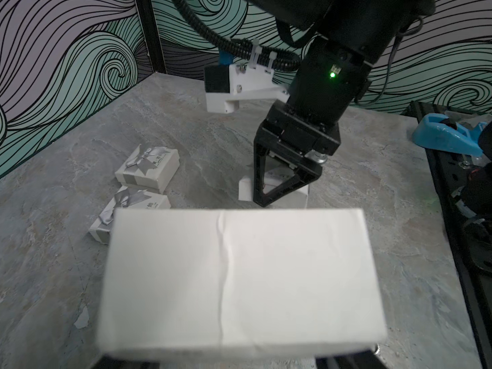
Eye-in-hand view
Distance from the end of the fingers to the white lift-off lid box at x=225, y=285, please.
41 mm

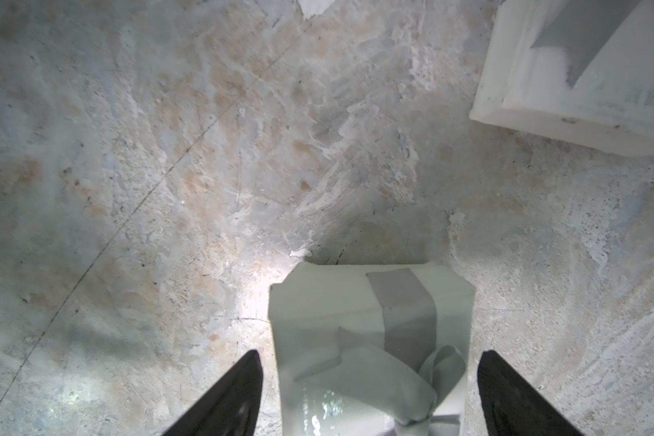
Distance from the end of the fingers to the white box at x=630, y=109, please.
128 mm

